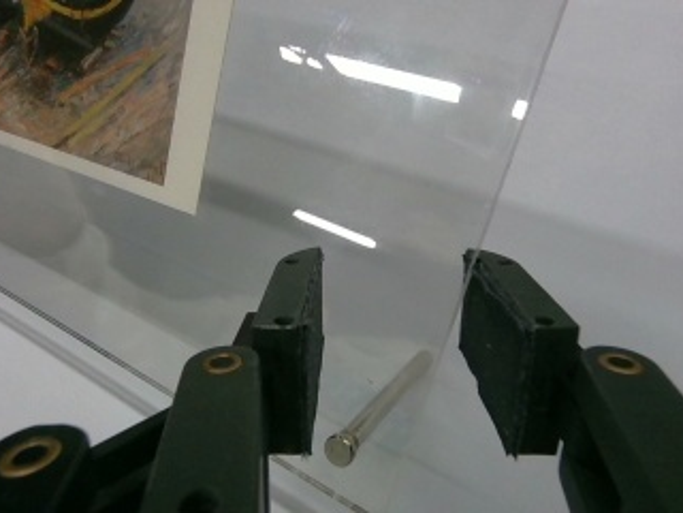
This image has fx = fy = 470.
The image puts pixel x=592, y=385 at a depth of 0.064 metres.
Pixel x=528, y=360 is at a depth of 0.073 metres.
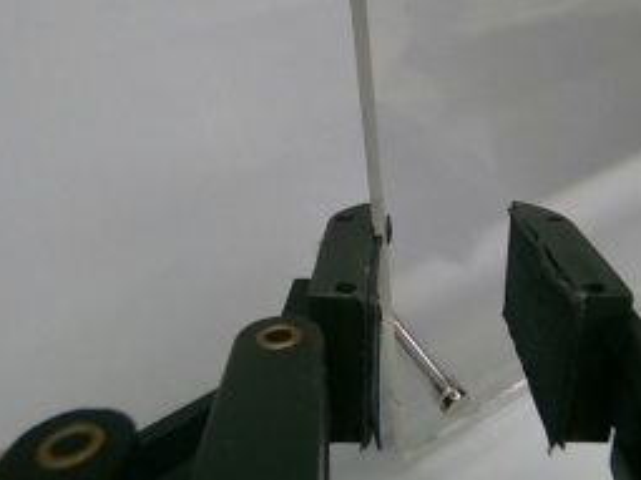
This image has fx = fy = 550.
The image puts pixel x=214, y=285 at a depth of 0.172 metres.
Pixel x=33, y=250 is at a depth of 0.179 metres.
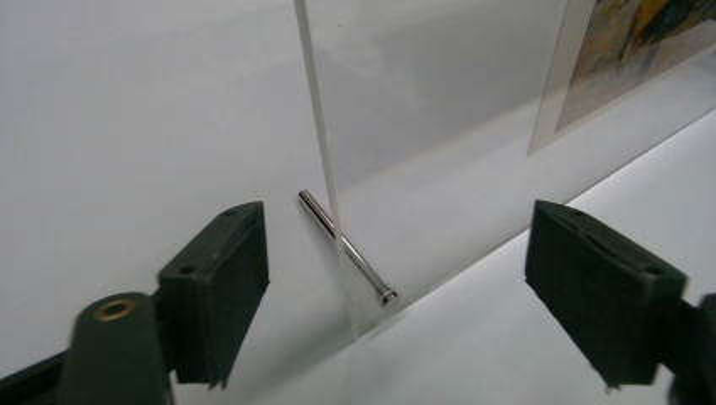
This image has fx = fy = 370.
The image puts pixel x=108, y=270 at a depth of 0.148 metres.
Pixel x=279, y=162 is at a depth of 0.187 metres.
